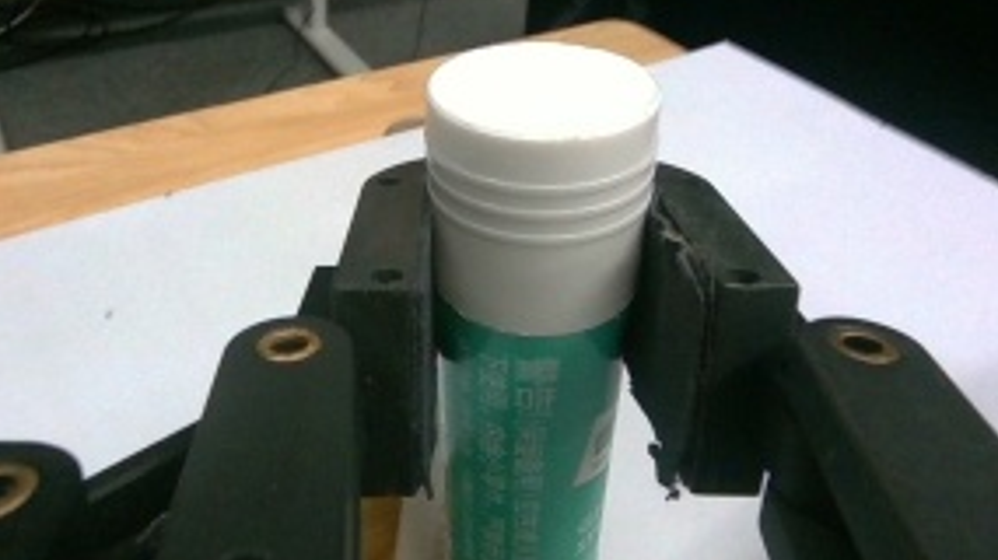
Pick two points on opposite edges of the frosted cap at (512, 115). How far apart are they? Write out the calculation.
Real size ≈ 2.5 cm
Edges: (428, 115), (656, 115)
Size in pixels = 656 − 428 = 228 px
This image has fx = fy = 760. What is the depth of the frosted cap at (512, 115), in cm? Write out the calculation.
Depth = focal length × real size / size in pixels = 760 × 2.5 / 228 = 8.3 cm
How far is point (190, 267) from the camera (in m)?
0.309
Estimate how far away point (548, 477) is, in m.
0.089
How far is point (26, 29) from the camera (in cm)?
175.5
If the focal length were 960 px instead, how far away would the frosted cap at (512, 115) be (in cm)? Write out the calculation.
Depth = focal length × real size / size in pixels = 960 × 2.5 / 228 = 10.5 cm
